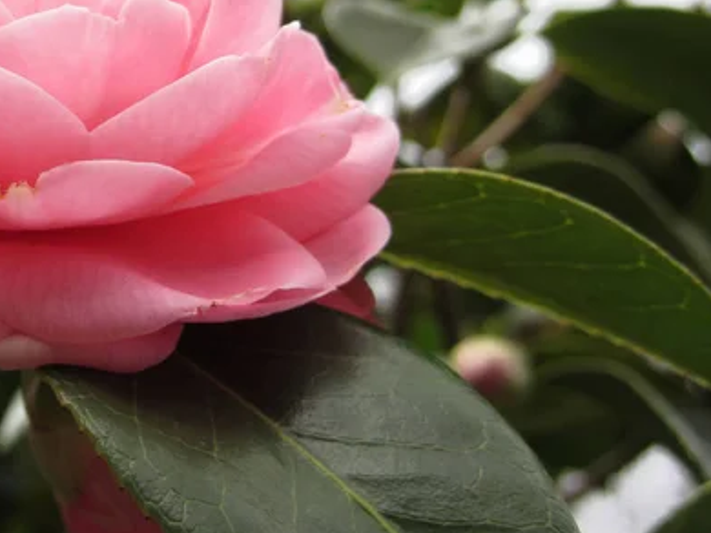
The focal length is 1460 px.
Operator: Distance from camera: which is greater, the point at (x=595, y=55) or the brown twig @ (x=509, y=119)?
Robot: The brown twig @ (x=509, y=119).
Operator: Please compare the point at (x=582, y=52) and the layered petal arrangement and say which is nearer to the camera.
Robot: The layered petal arrangement.
Operator: Distance of the green leaf @ (x=411, y=33) relative to the pale pink petal @ (x=35, y=201)? I need it in meters.
Robot: 0.158m.
Operator: Report the depth value at the pale pink petal @ (x=35, y=201). I need it in meters.
Robot: 0.171m.
Operator: How far are the brown twig @ (x=509, y=119) and the outer petal @ (x=132, y=276) from each other? I need it in meters.
Robot: 0.234m.
